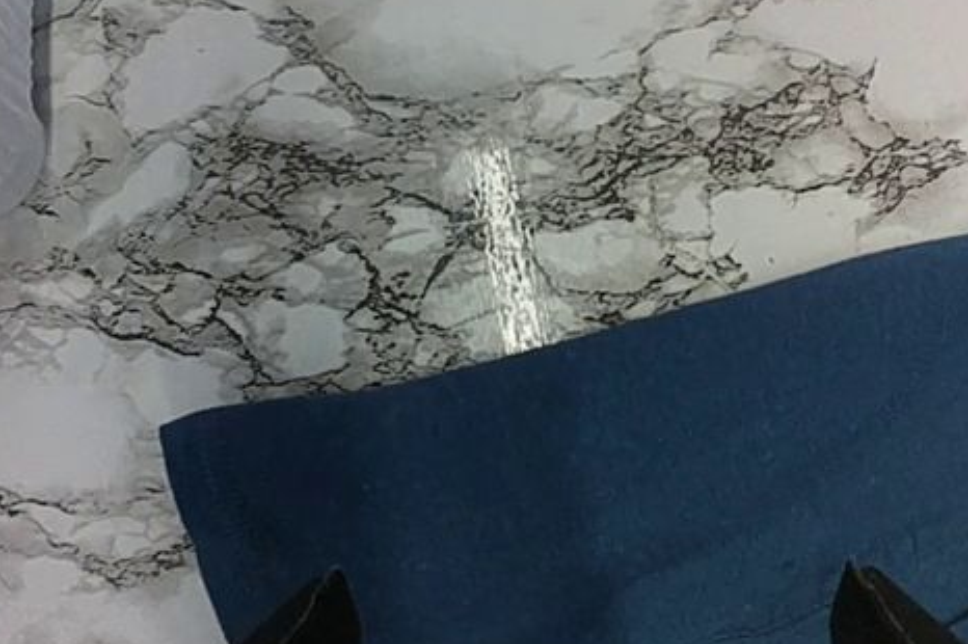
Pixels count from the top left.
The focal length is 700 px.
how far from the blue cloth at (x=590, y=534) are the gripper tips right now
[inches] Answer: 4.0 in
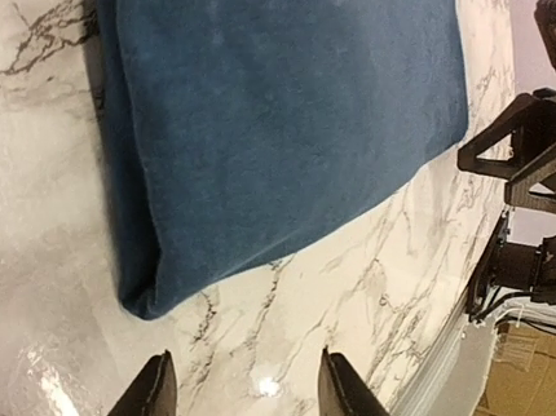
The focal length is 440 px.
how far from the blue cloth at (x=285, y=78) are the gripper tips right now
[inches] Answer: 3.2 in
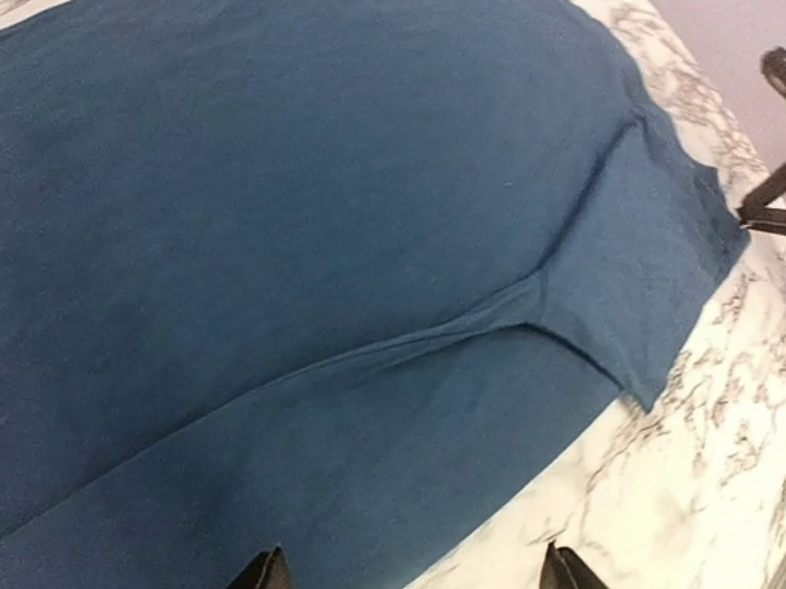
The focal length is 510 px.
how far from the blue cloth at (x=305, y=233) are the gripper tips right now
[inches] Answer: 7.1 in
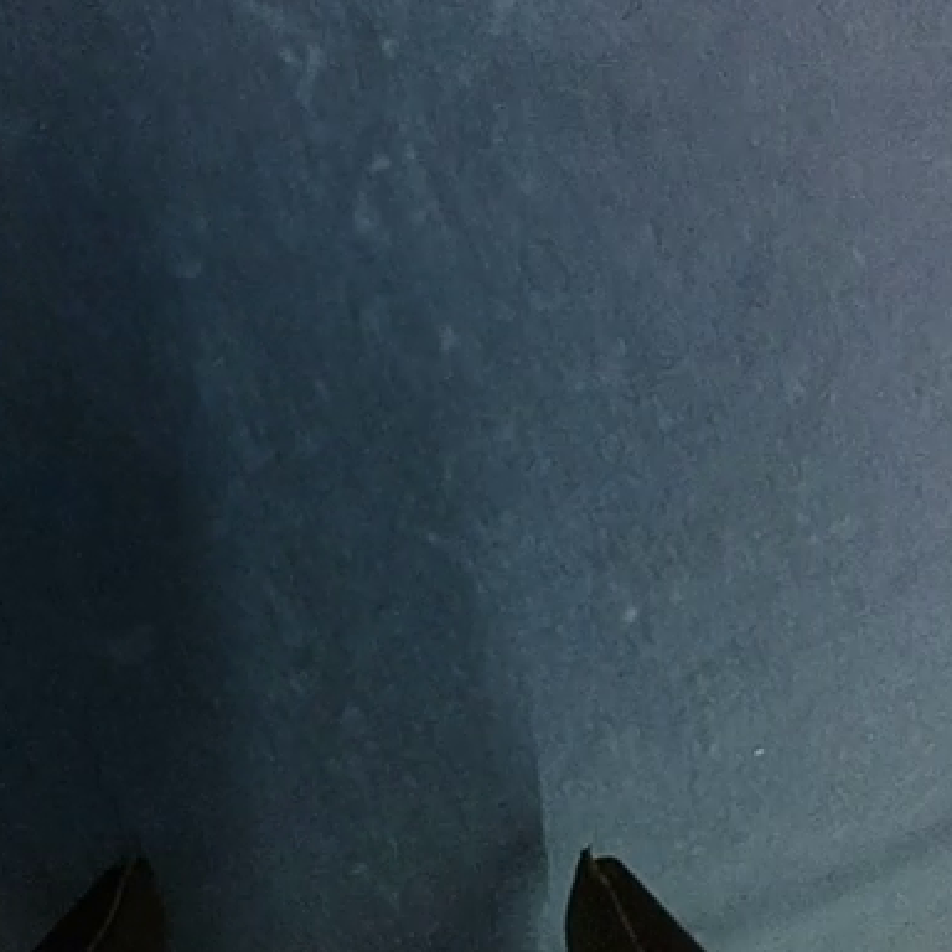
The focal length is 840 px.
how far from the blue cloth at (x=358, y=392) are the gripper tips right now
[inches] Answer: 2.4 in
